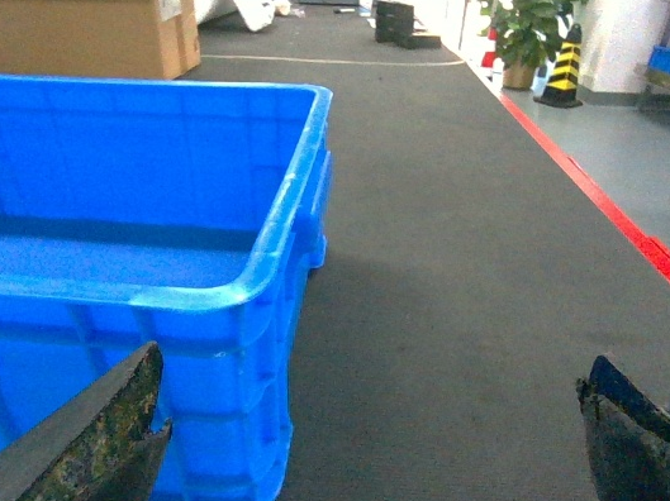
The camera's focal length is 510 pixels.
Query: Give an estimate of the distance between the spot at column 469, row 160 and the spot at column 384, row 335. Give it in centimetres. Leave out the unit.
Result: 46.5
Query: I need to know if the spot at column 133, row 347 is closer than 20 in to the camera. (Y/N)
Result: Y.
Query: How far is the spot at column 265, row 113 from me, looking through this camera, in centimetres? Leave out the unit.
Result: 46.7
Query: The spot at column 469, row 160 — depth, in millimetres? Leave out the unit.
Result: 806
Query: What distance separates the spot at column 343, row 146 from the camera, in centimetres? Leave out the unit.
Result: 84.5
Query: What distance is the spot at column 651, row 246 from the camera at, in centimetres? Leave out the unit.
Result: 58.5
